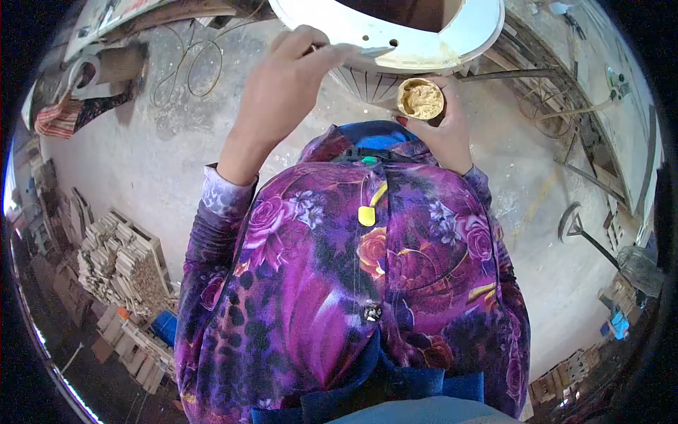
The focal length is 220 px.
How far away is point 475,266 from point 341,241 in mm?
112

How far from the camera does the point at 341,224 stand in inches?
6.36

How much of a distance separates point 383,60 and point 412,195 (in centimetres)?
15.6

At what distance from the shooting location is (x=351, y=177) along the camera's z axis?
0.188m

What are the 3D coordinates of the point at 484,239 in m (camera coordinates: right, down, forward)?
(0.128, 0.019, 0.158)

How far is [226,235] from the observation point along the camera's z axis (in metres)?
0.238

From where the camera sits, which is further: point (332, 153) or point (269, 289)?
point (332, 153)

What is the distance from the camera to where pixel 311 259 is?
151 mm

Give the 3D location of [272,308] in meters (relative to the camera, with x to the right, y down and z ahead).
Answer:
(-0.046, 0.064, 0.140)

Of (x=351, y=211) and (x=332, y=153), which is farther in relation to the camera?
(x=332, y=153)

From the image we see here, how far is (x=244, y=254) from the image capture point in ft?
0.547

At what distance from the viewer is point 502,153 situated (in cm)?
102.0

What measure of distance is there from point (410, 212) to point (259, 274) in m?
0.125

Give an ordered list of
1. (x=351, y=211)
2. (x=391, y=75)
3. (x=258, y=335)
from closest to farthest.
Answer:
(x=258, y=335)
(x=351, y=211)
(x=391, y=75)

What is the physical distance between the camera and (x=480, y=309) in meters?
0.141

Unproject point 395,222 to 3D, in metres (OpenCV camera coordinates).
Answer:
(0.044, 0.003, 0.163)

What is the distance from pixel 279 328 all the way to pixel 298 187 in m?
0.113

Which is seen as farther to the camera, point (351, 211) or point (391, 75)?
point (391, 75)

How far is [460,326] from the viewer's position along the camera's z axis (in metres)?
0.135

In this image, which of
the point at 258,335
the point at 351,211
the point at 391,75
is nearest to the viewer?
the point at 258,335

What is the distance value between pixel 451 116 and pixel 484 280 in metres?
0.185

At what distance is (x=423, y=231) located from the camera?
0.157m

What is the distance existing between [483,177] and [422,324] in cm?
21.7
